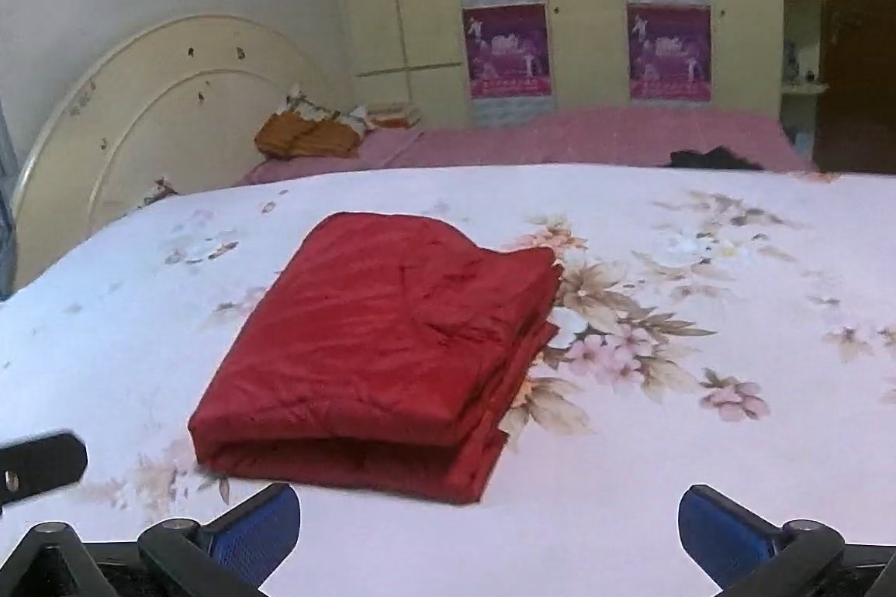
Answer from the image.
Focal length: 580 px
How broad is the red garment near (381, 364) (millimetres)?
239
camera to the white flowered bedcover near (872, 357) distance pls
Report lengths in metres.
0.460
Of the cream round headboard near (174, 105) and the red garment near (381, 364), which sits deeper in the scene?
cream round headboard
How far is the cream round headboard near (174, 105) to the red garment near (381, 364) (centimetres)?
159.9
